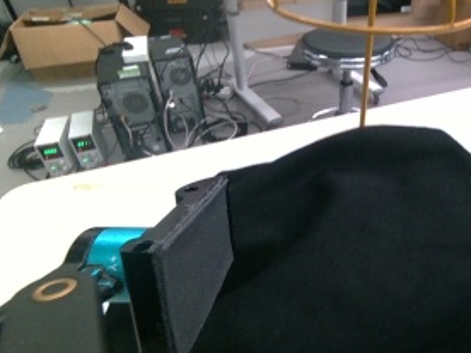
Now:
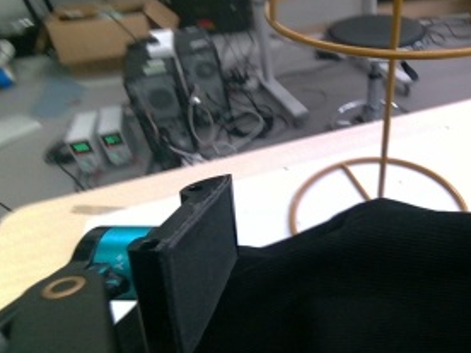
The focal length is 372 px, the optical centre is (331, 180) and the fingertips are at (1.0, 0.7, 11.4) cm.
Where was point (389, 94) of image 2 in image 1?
[365, 90]
